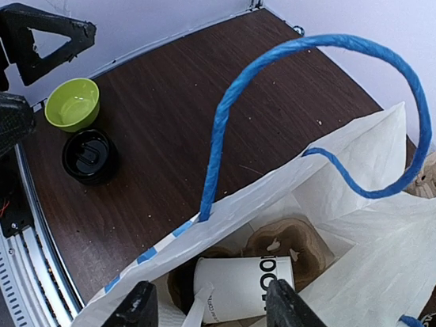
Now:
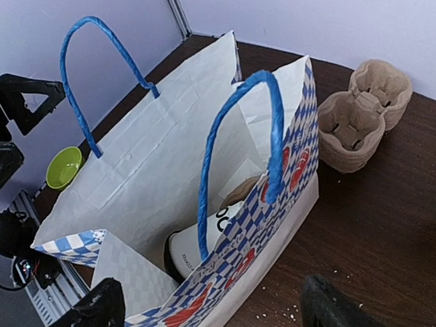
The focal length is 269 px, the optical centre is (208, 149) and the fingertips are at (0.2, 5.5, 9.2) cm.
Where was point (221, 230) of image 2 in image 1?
[264, 291]
